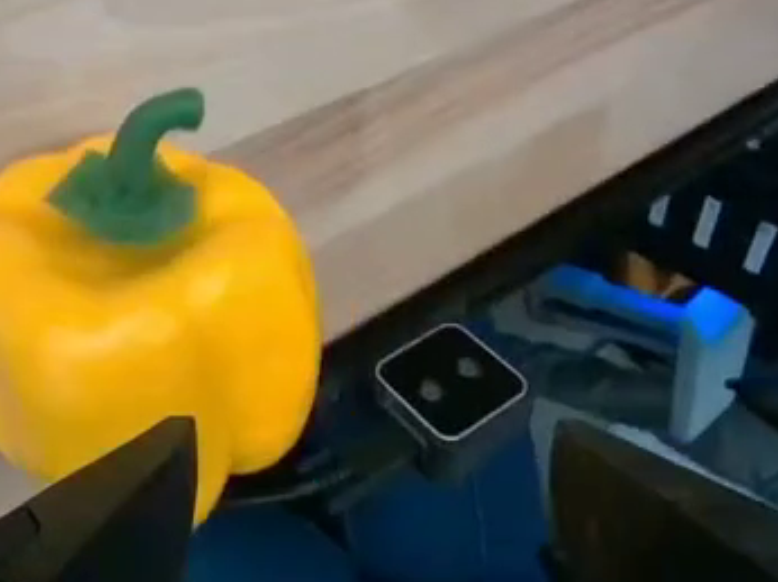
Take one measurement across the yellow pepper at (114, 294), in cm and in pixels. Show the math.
Real size ≈ 8.4 cm
Endpoints: (18, 161), (243, 473)
Size in the image = √((243 - 18)² + (473 - 161)²) = 385 px
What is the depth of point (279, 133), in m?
0.21
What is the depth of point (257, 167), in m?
0.21
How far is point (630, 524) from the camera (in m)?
0.08
